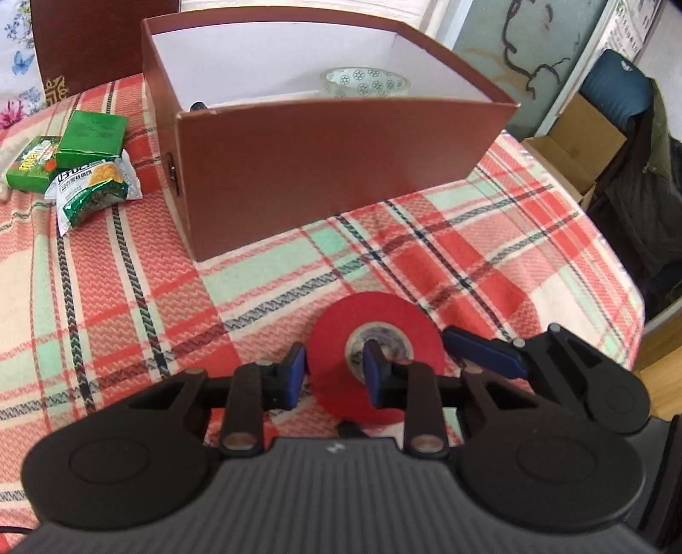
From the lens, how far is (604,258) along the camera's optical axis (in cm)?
28.2

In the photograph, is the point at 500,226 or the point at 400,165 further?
the point at 500,226

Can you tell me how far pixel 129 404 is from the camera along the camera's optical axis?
6.7cm

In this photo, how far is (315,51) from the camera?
0.902 ft

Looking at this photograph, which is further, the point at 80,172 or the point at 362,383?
the point at 80,172

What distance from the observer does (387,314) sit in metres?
0.158

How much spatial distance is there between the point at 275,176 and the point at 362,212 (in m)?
0.096

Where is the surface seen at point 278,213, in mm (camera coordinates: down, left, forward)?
(-37, 32, 188)

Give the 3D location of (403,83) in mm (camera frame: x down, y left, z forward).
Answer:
(-190, -70, 269)

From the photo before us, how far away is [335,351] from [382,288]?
0.216 ft

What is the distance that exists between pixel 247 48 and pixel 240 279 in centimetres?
22.1

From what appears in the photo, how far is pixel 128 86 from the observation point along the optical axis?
273 millimetres

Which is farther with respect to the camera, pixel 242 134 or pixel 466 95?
pixel 466 95

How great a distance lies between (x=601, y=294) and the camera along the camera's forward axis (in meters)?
0.245

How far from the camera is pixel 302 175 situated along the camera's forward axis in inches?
6.60

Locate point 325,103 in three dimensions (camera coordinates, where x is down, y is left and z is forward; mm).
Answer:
(-76, 3, 127)

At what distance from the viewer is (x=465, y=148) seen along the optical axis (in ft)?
0.801

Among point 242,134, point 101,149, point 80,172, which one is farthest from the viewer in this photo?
point 101,149

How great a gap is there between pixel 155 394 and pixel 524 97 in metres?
1.270

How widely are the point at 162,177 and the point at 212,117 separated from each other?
0.457 feet

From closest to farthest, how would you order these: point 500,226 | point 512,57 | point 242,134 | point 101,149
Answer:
point 242,134 < point 101,149 < point 500,226 < point 512,57

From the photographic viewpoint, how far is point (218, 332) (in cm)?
16.2

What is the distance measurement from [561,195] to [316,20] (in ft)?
1.192
